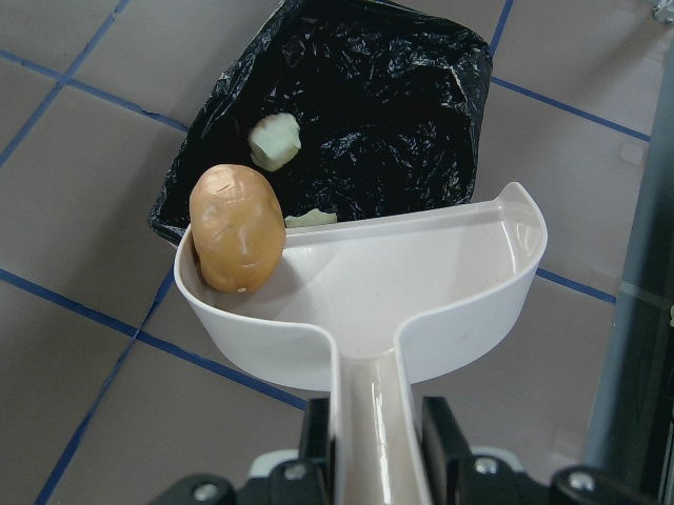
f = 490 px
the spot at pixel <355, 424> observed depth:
15.8 cm.
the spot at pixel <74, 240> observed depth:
52.9 cm.
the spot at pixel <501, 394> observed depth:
51.1 cm.
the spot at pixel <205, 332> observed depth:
50.9 cm.
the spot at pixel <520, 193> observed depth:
26.0 cm.
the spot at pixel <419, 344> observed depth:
19.1 cm.
